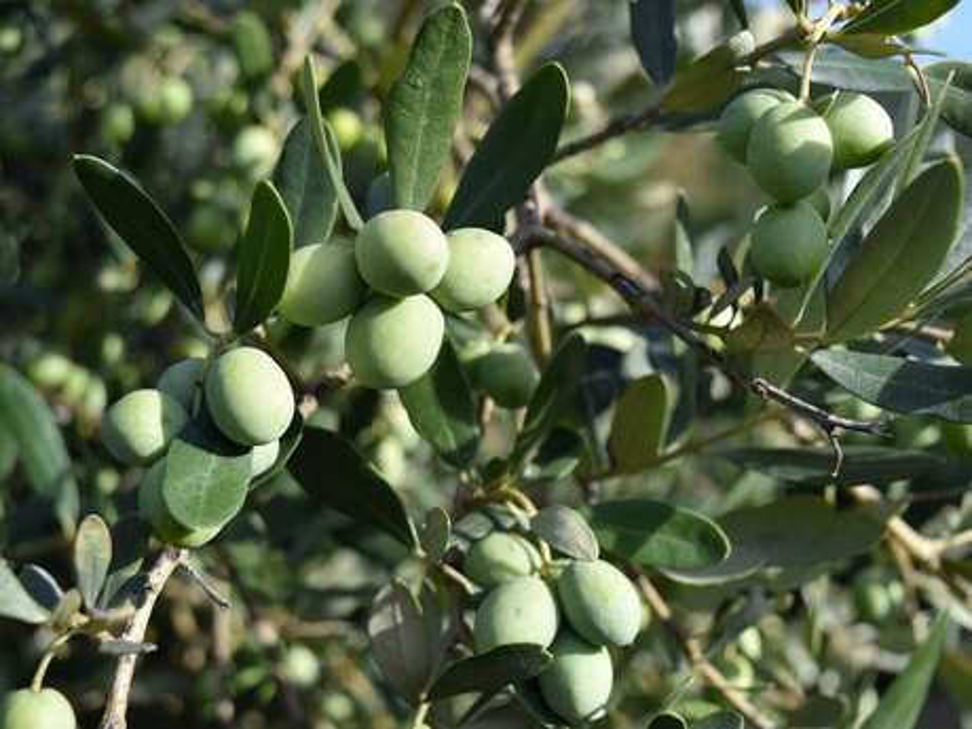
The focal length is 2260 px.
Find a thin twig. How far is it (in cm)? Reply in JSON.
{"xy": [700, 658], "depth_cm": 57.5}
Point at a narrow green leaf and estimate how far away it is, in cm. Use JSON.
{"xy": [328, 146], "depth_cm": 45.1}
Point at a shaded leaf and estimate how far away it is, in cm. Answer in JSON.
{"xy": [791, 539], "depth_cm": 54.5}
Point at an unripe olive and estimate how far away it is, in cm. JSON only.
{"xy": [248, 396], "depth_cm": 43.5}
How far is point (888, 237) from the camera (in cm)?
44.7
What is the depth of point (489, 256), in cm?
44.1
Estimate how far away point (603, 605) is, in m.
0.46
